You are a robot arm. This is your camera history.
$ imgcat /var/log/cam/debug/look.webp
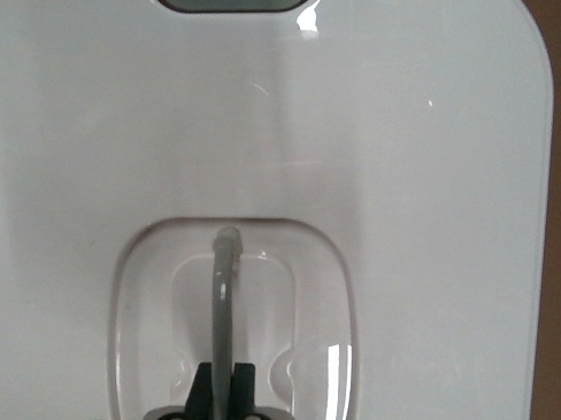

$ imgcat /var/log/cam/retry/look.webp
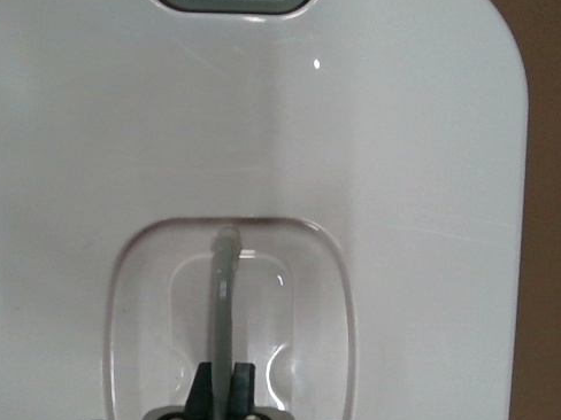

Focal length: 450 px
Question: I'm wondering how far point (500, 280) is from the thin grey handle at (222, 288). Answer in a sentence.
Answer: My estimate is 11.4 cm.

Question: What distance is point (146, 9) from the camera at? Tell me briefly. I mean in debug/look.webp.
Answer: Looks like 15.2 cm.

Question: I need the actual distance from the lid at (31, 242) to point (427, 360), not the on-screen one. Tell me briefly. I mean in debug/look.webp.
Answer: Roughly 15.4 cm.

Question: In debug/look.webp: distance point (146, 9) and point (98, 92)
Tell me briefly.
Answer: Close to 3.3 cm.

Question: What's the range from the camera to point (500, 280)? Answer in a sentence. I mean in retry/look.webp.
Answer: It's 18.6 cm away.

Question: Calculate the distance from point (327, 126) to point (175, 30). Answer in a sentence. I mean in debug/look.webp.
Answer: The distance is about 6.2 cm.

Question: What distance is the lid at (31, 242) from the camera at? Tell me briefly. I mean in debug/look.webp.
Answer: 16.1 cm from the camera.

